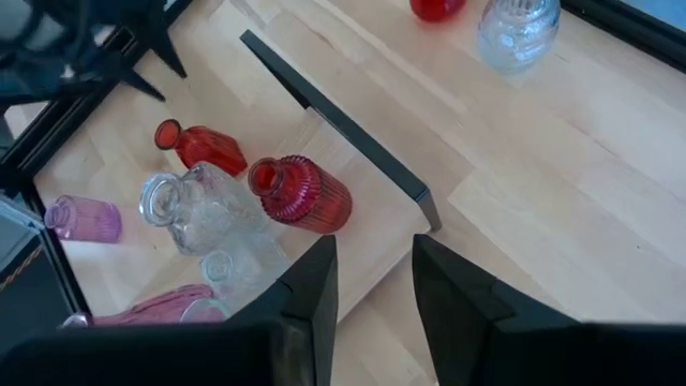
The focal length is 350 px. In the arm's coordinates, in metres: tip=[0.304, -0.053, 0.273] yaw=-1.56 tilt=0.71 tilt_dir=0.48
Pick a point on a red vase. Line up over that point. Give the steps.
Red vase: at (306, 198)
Going straight down, the gripper lands at: (450, 273)
Offset right in the image ≈ -0.094 m
Offset up in the image ≈ 0.055 m
Image right, in the arm's axes = (cos(yaw), sin(yaw)) = (cos(-1.56), sin(-1.56)) = (0.011, -1.000)
Image up, in the arm's axes = (-sin(yaw), cos(yaw)) = (1.000, 0.011)
Move = offset right × image right + offset up × image up = -0.094 × (0.011, -1.000) + 0.055 × (1.000, 0.011) = (0.054, 0.095) m
Target = tip + move = (0.304, -0.053) + (0.054, 0.095) = (0.358, 0.042) m
Distance to move = √(0.054² + 0.095²) = 0.109 m
Lined up already (within 0.02 m)? 0.109 ≥ 0.02, so no
